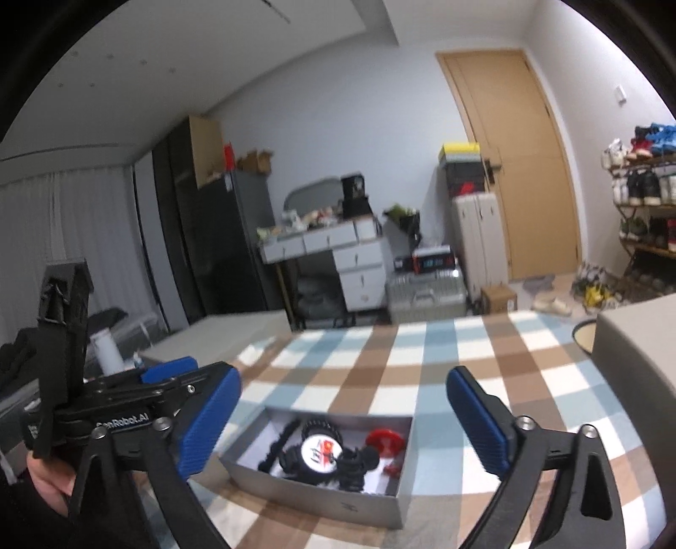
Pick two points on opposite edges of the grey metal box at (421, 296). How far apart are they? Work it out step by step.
Physical size ≈ 46.9 cm
Opposite edges: (387, 300), (466, 292)
Size in the image = sqrt((466 - 387)^2 + (300 - 292)^2) = 79 px
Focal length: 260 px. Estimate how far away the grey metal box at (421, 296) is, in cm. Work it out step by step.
Depth = focal length * physical size / size in the image = 260 * 46.9 / 79 = 154.4 cm
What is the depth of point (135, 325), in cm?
136.5
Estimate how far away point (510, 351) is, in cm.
36.9
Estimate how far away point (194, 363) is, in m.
0.218
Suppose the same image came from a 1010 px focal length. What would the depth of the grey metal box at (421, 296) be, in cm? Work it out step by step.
Depth = focal length * physical size / size in the image = 1010 * 46.9 / 79 = 599.6 cm
